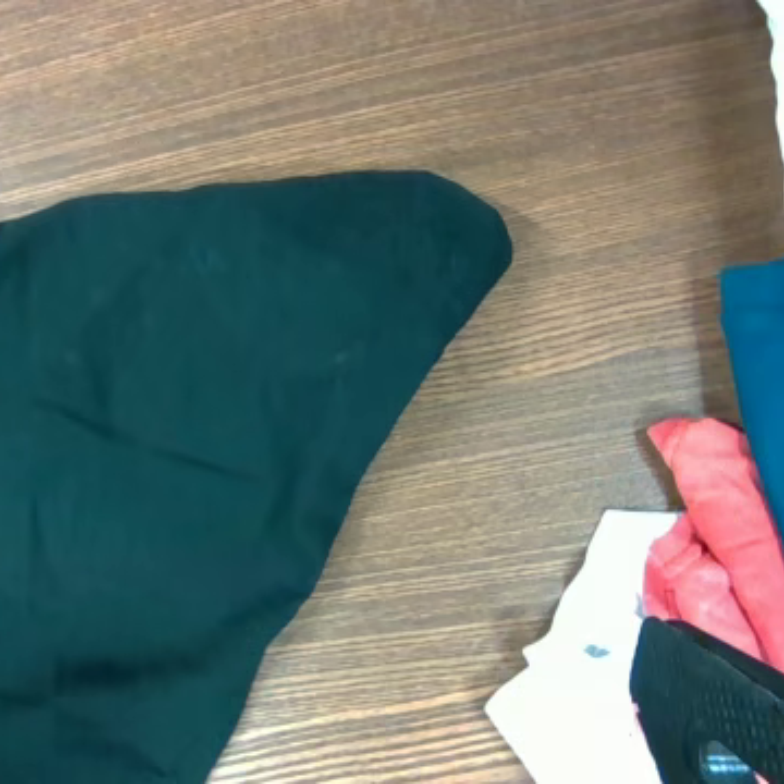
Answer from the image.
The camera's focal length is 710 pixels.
Which vertical edge of the picture, right or left, is nearest to the dark fabric @ (x=27, y=423)? Answer: left
Sharing only one half of the picture, right or left, which half would mostly leave out the dark fabric @ (x=27, y=423)? Answer: right
